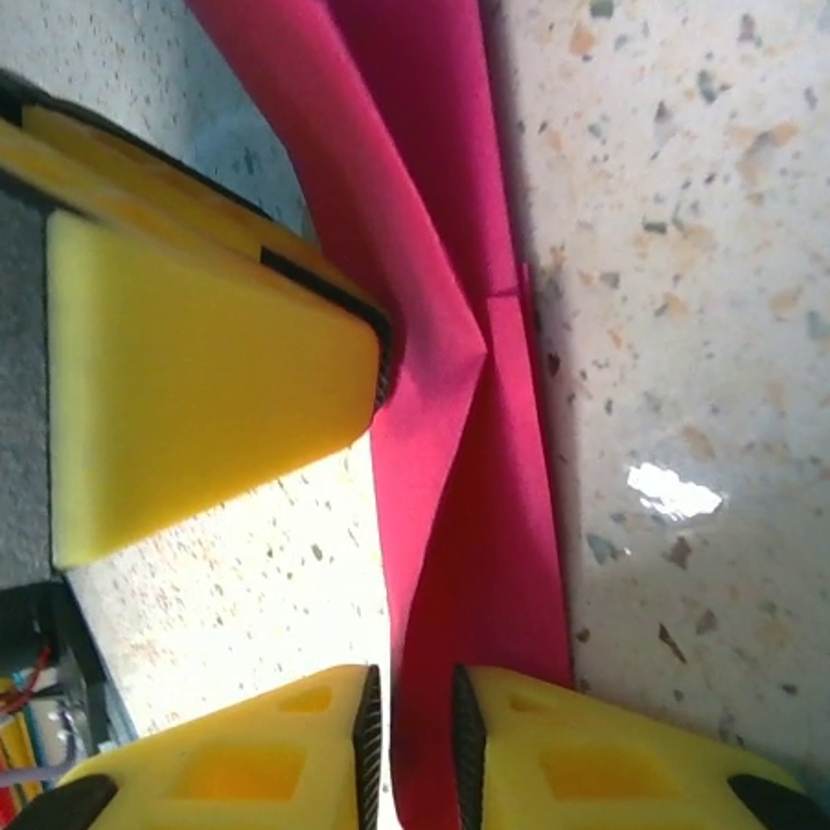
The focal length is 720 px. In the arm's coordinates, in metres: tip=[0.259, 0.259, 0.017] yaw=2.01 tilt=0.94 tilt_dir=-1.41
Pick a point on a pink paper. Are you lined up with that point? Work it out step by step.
Pink paper: at (365, 74)
Where the gripper would land if it went straight down: (440, 690)
Error right in the image: about -0.018 m
Error up in the image: about 0.079 m
Image right, in the arm's axes = (cos(yaw), sin(yaw)) = (cos(2.01), sin(2.01)) = (-0.425, 0.905)
Image up, in the arm's axes = (-sin(yaw), cos(yaw)) = (-0.905, -0.425)
Move = error right * image right + error up * image up = -0.018 * (-0.425, 0.905) + 0.079 * (-0.905, -0.425) = (-0.064, -0.050) m
Goal = tip + move = (0.259, 0.259) + (-0.064, -0.050) = (0.195, 0.209) m
Distance to move = sqrt((-0.064)^2 + (-0.050)^2) = 0.081 m
Lined up (within 0.02 m)? 0.081 >= 0.02, so no
